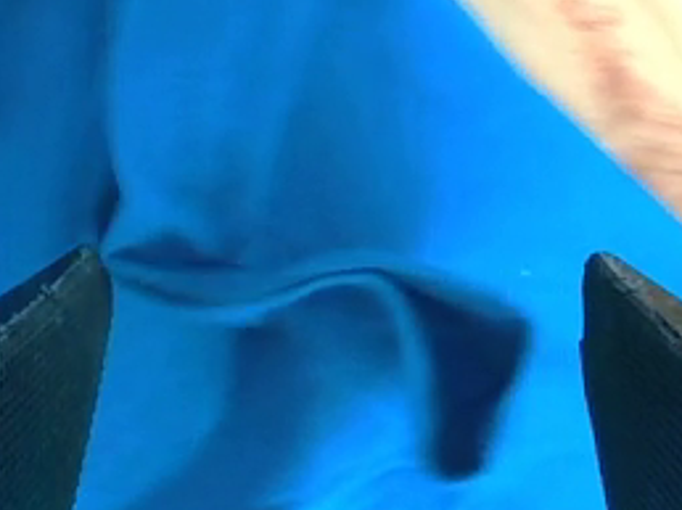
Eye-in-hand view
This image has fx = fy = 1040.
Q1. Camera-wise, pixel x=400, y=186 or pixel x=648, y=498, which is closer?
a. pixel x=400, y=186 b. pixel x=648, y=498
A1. b. pixel x=648, y=498

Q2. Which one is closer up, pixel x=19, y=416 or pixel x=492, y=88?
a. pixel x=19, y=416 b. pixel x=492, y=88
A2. a. pixel x=19, y=416

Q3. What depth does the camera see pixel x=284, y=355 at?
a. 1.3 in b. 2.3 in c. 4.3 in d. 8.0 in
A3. d. 8.0 in

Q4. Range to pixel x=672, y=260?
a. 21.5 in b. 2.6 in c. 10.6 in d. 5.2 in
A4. c. 10.6 in

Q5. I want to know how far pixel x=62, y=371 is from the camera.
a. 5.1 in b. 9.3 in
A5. a. 5.1 in

